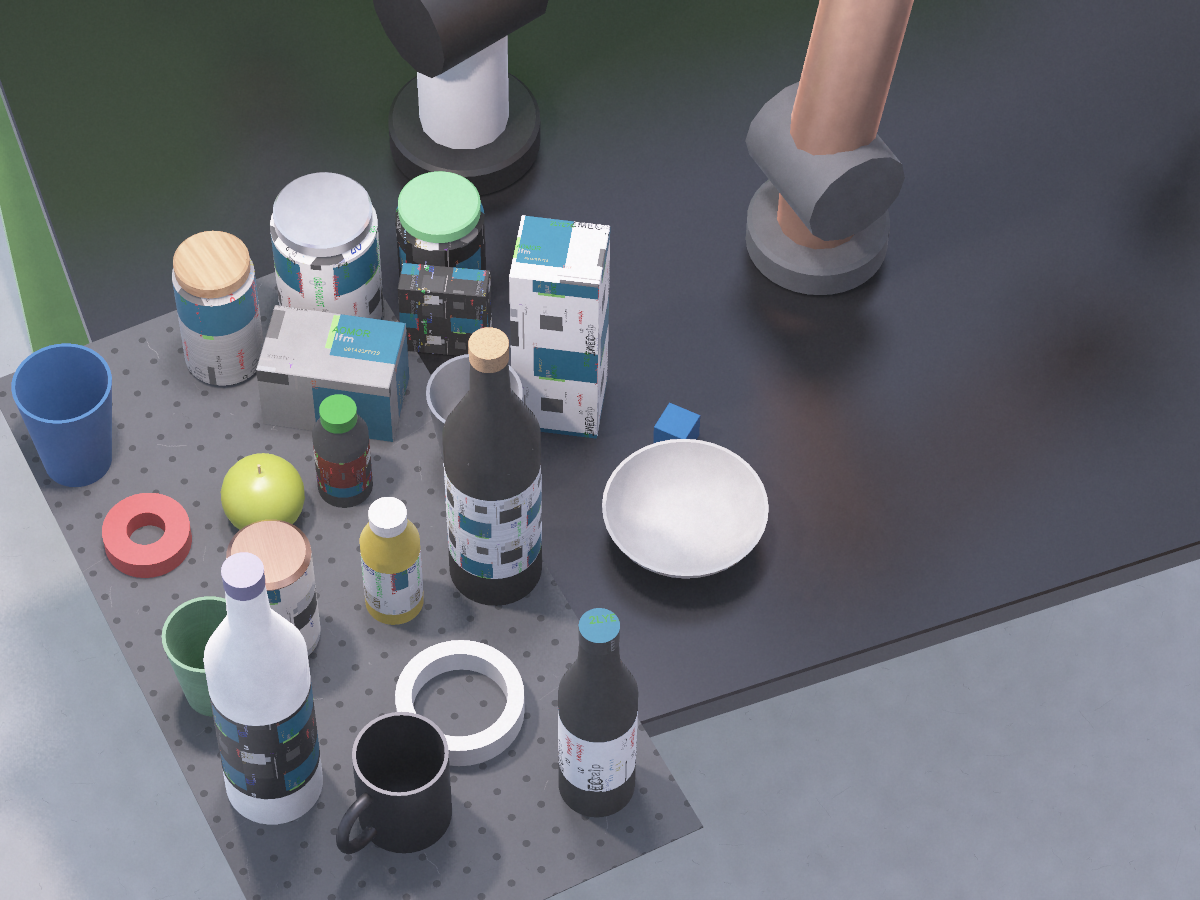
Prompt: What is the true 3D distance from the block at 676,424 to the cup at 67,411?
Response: 1.7 ft or so.

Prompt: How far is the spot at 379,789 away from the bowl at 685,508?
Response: Around 1.3 ft, point to point.

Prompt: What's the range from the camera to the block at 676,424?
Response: The depth is 8.7 ft.

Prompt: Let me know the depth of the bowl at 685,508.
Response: The bowl at 685,508 sits about 8.6 ft away.

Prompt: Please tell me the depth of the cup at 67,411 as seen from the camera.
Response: Depth: 8.7 ft.

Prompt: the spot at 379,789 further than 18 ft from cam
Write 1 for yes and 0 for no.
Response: 0

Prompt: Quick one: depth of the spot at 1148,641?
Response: The depth is 10.9 ft.

